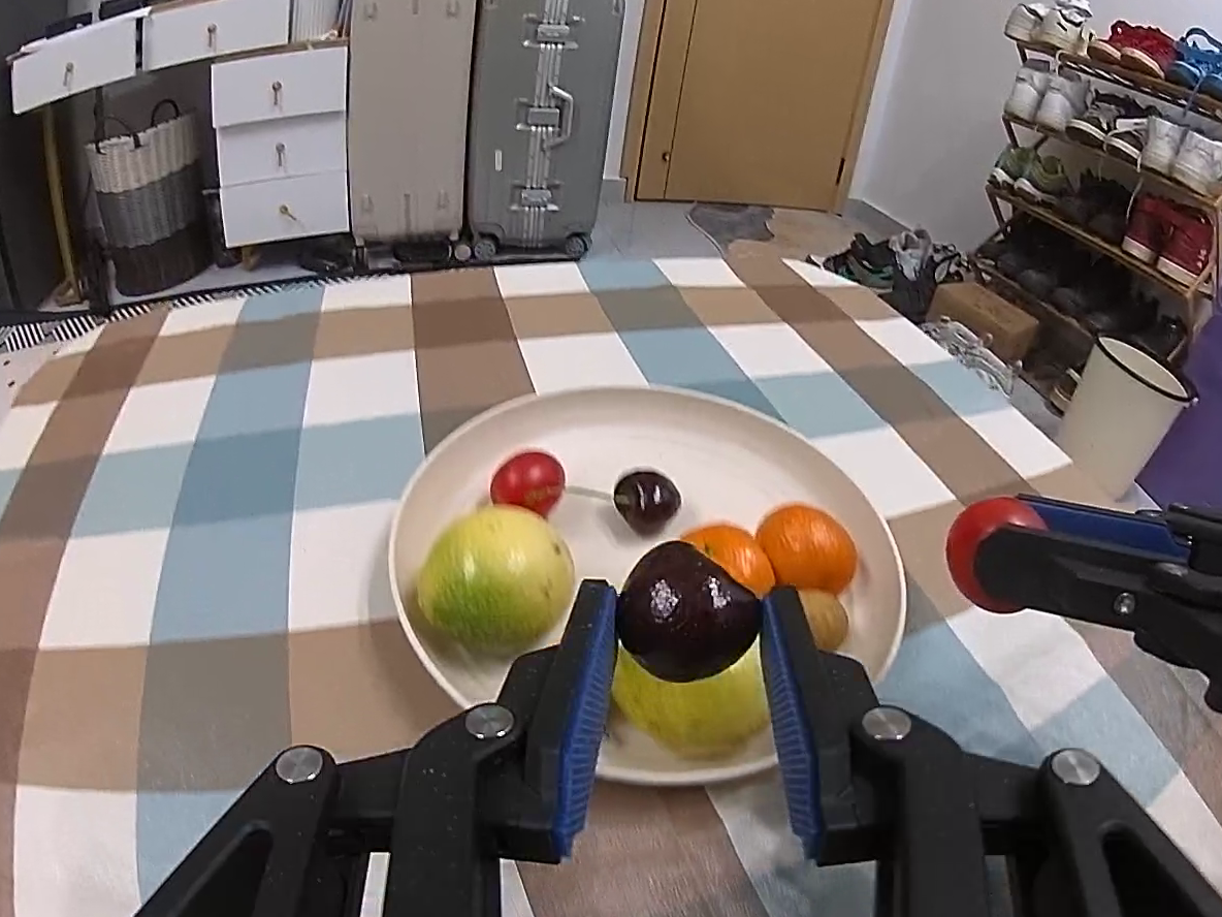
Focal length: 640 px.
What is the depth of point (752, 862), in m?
0.177
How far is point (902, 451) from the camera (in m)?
0.386
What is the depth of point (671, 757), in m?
0.192
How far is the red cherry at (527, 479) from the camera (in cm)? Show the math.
Actual size ≈ 3.2 cm
Edges: (495, 471), (565, 489)
Apparent size = sqrt((565 - 495)^2 + (489 - 471)^2) = 72 px
Depth = focal length * actual size / apparent size = 640 * 3.2 / 72 = 28.4 cm
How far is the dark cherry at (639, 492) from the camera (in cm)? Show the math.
Actual size ≈ 2.8 cm
Edges: (623, 476), (668, 521)
Apparent size = sqrt((668 - 623)^2 + (521 - 476)^2) = 64 px
Depth = focal length * actual size / apparent size = 640 * 2.8 / 64 = 28.0 cm
